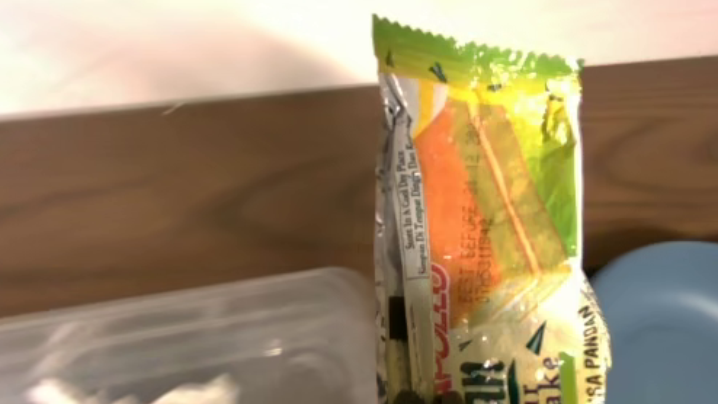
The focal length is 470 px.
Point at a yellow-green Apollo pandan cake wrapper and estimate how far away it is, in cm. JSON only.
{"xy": [477, 246], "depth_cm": 10.7}
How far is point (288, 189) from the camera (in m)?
0.336
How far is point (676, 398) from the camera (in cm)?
30.6
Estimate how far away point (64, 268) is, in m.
0.293
